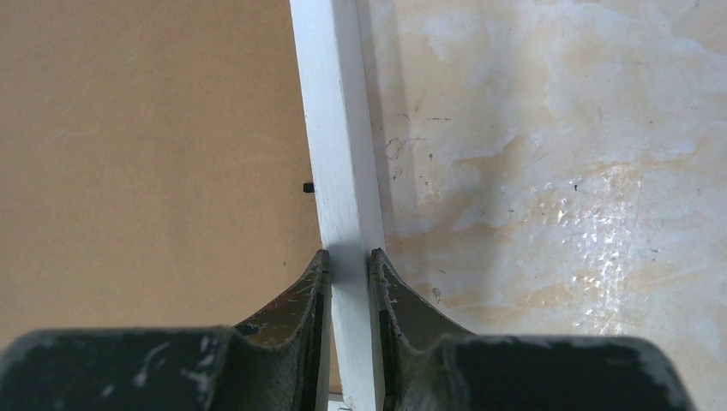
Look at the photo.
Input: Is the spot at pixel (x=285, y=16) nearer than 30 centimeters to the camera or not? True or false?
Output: true
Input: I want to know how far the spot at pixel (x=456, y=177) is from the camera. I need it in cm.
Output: 15.0 centimeters
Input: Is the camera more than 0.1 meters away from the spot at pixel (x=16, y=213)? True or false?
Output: true
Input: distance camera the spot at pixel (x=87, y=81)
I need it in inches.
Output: 8.0 inches
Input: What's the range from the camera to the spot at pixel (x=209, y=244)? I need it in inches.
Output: 7.2 inches
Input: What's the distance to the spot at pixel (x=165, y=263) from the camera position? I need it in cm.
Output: 19.5 centimeters
